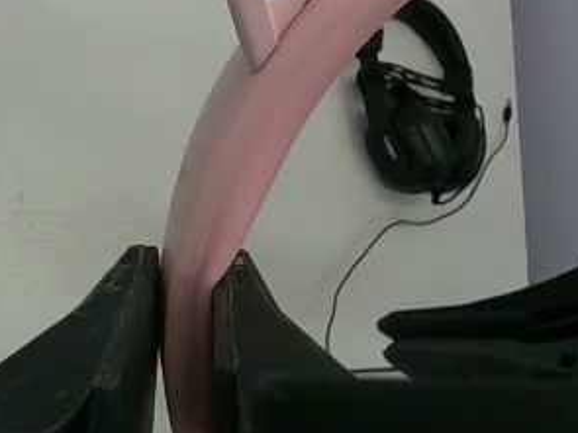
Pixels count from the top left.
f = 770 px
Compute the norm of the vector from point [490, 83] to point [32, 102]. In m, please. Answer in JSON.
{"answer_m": 0.561}
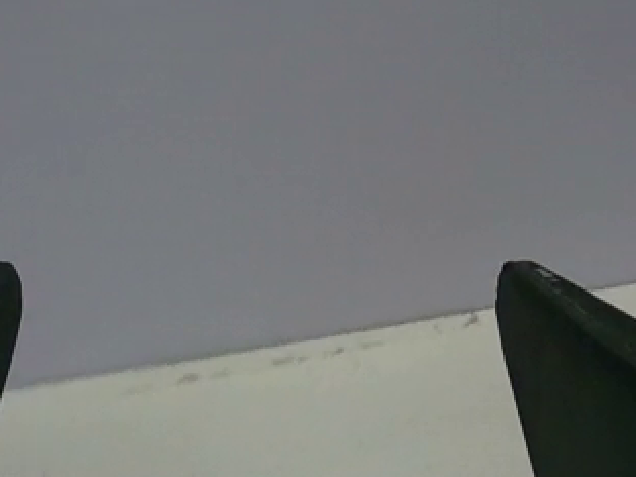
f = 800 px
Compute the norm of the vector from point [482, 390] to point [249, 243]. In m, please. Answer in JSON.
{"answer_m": 0.212}
